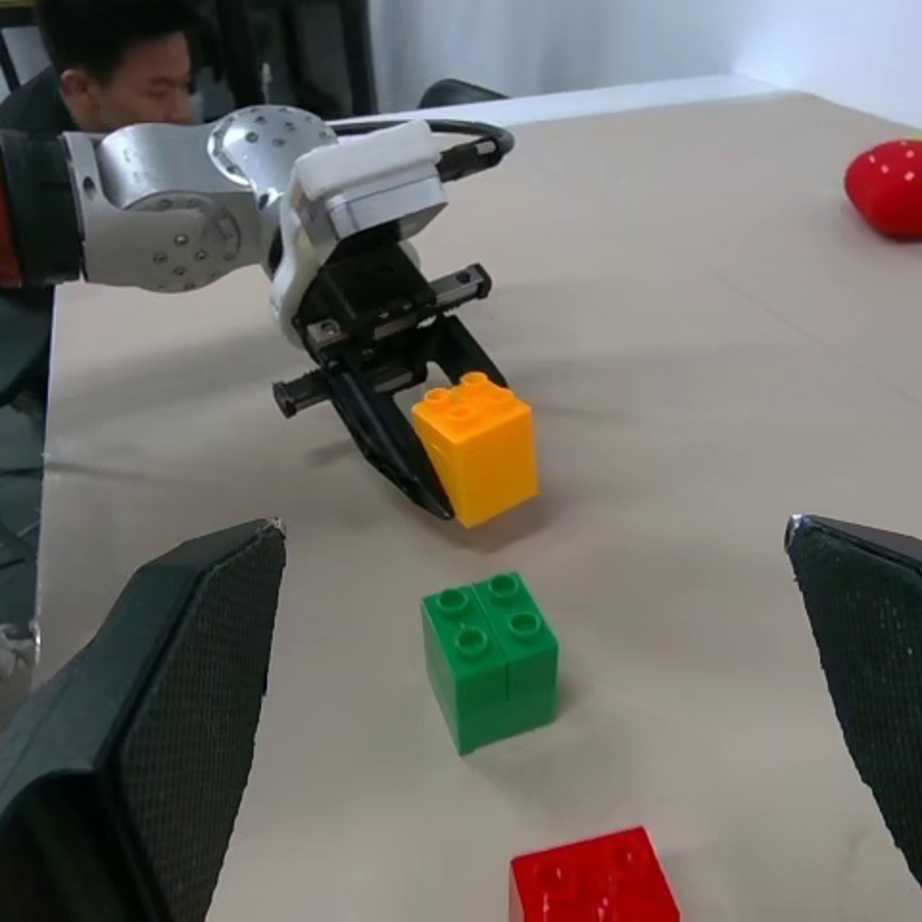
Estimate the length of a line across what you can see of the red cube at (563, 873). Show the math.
True size ≈ 3.0 cm
Edges: (509, 873), (663, 873)
Size in pixels = 663 - 509 = 154 px
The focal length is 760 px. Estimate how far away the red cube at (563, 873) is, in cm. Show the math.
Depth = focal length · true size / size in pixels = 760 · 3.0 / 154 = 14.8 cm
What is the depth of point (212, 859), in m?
0.074
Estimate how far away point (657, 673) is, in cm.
23.0
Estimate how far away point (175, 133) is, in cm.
30.2
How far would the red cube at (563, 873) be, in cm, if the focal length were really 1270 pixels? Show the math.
Depth = focal length · true size / size in pixels = 1270 · 3.0 / 154 = 24.7 cm
